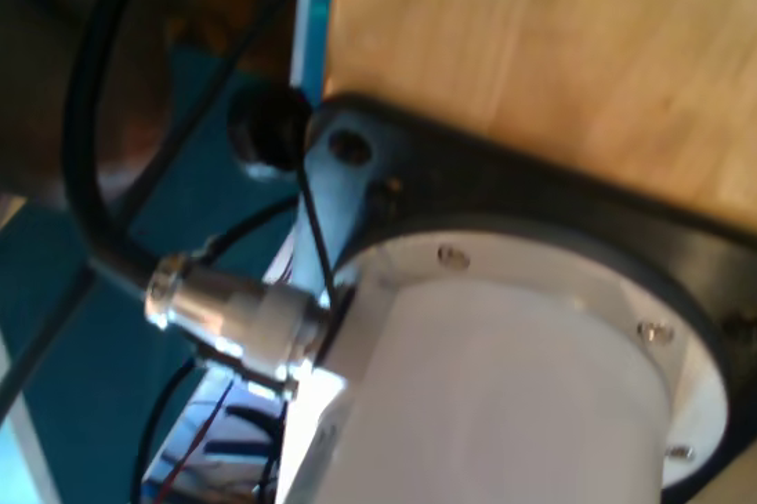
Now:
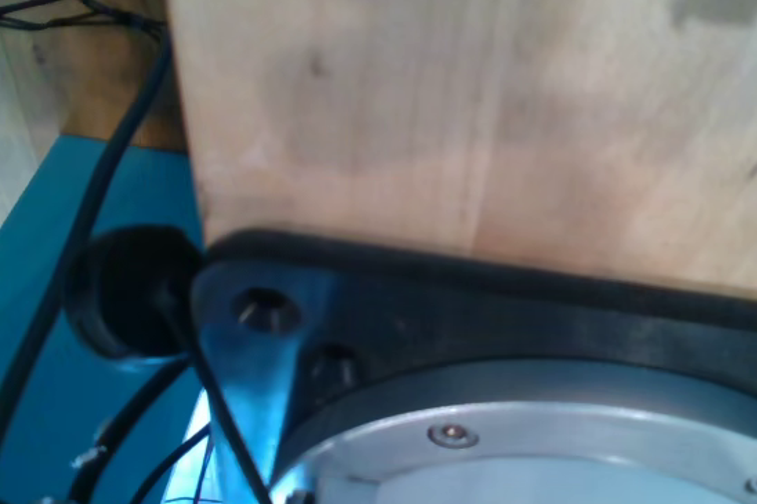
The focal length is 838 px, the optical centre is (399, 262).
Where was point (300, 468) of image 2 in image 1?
[352, 266]
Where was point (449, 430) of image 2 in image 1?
[452, 252]
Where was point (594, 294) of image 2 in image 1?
[561, 176]
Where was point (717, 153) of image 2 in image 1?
[645, 89]
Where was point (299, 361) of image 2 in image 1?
[363, 193]
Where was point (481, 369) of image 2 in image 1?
[478, 211]
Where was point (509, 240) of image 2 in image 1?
[513, 129]
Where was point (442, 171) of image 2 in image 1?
[478, 71]
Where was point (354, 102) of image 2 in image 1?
[432, 15]
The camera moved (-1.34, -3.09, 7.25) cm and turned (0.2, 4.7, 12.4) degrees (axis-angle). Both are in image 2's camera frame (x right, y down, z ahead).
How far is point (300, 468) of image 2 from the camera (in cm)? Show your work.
Same point in image 1: (352, 266)
Lens distortion: small
Corrected for the turn = (352, 266) rotated by (-0.2, -4.7, -12.4) degrees = (285, 286)
Parallax in y = 286 − 468 = -182 px
Pixels from centre = 286 − 262 = 24 px
Depth = (focal length × move down − pixels from centre × move ahead) / parallax = (838 × (-3.09) − 24 × 7.25) / (-182) = (-2589.42 − 174) / (-182) = -2763.42 / (-182) = 15.2 cm
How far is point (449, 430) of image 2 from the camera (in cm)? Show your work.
Same point in image 1: (452, 252)
Lens distortion: small
Corrected for the turn = (452, 252) rotated by (-0.2, -4.7, -12.4) degrees = (381, 251)
Parallax in y = 251 − 430 = -179 px
Pixels from centre = 251 − 262 = -11 px
Depth = (focal length × move down − pixels from centre × move ahead) / parallax = (838 × (-3.09) − (-11) × 7.25) / (-179) = (-2589.42 − (-79.75)) / (-179) = -2509.67 / (-179) = 14.0 cm
